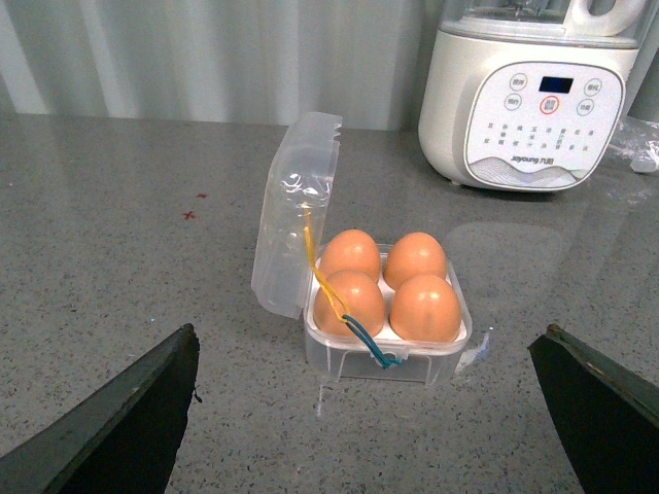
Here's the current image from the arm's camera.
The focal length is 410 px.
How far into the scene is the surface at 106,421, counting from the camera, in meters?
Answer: In this image, the depth of the surface at 106,421 is roughly 0.067 m.
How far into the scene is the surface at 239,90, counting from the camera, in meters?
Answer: In this image, the depth of the surface at 239,90 is roughly 0.679 m.
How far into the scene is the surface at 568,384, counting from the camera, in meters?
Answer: In this image, the depth of the surface at 568,384 is roughly 0.087 m.
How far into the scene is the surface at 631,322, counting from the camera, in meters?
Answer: In this image, the depth of the surface at 631,322 is roughly 0.311 m.
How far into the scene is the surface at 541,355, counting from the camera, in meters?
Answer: In this image, the depth of the surface at 541,355 is roughly 0.098 m.
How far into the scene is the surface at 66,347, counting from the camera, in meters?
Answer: In this image, the depth of the surface at 66,347 is roughly 0.261 m.
